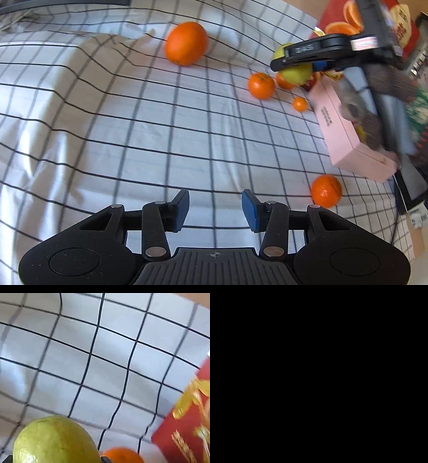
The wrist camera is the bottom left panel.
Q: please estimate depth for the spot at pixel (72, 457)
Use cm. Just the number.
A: 9.9
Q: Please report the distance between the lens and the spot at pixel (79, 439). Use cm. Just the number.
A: 10.9
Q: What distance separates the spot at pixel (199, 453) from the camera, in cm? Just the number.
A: 20.0
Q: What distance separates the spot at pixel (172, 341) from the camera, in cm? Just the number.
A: 23.5
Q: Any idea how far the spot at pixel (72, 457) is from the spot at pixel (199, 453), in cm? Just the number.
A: 15.4
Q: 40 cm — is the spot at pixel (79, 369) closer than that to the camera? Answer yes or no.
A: Yes.
